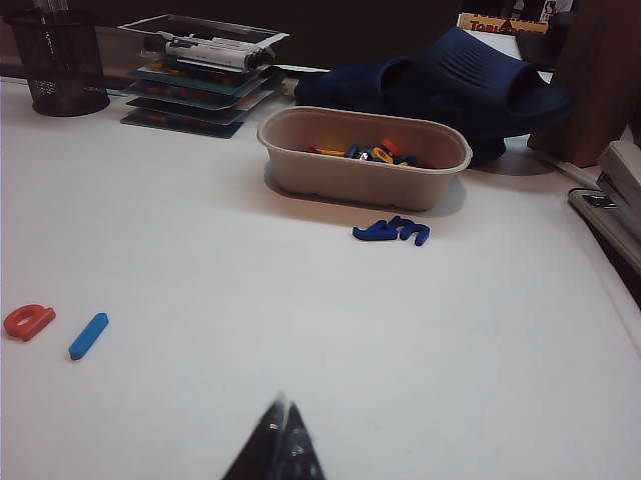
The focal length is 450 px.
Q: Can you see if the tray @ (x=365, y=165) is left of the fingertips?
A: no
Q: If the end effector travels 7 inches straight along where it's pointed, does it stop short of the tray @ (x=365, y=165)?
A: yes
